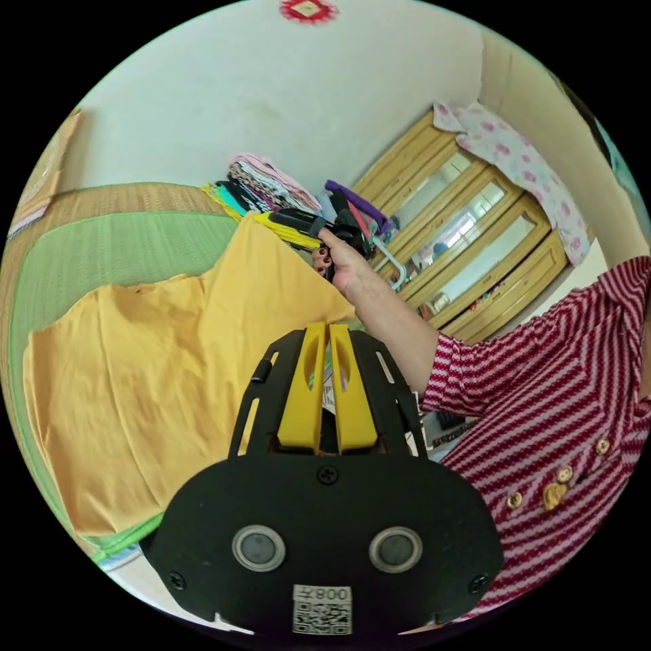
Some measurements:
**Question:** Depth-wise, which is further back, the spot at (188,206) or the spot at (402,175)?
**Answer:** spot at (402,175)

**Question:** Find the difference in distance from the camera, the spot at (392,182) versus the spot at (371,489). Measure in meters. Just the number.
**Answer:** 1.62

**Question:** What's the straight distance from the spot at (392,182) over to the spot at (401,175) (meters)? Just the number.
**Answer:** 0.13

